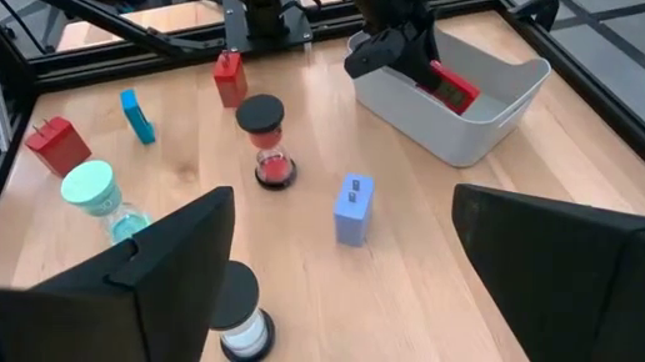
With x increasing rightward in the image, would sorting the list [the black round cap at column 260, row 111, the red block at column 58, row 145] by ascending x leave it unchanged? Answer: no
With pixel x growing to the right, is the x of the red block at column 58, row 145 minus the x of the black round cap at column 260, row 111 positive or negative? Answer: negative
